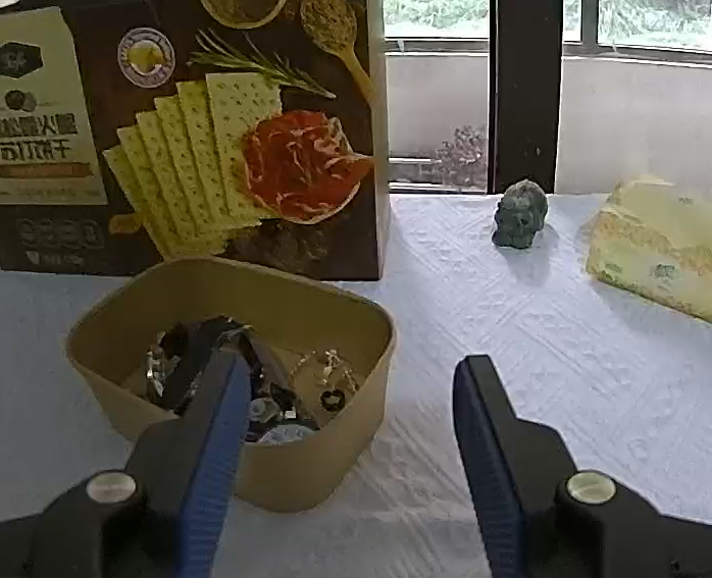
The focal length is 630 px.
does the spot at [461, 145] sit closer to the lens than the spot at [314, 260] does
no
Checking: how far is the spot at [131, 396] from my camera right now (inches)?
about 10.9 inches
How much distance lies between the spot at [428, 431] and the spot at [65, 296], point to point (inches)?
about 11.6 inches
The spot at [428, 431] and the spot at [461, 115]: which is further from the camera?
the spot at [461, 115]
How far is the spot at [167, 208] from where the picture was taken (inches)?
about 16.8 inches
